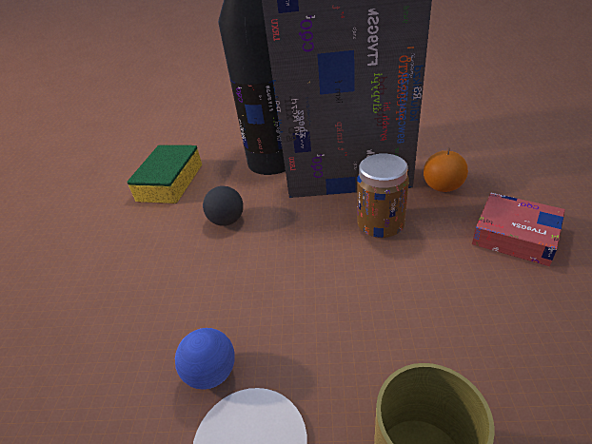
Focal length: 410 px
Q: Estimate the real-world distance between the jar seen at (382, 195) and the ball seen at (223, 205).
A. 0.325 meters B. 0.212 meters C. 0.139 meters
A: B.
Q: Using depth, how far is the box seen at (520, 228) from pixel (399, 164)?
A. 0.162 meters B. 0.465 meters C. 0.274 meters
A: A.
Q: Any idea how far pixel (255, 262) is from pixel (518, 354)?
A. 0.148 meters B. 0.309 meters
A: B.
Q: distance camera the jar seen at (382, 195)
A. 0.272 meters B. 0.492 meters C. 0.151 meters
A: B.
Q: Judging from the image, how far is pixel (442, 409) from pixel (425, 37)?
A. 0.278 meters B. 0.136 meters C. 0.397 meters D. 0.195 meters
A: C.
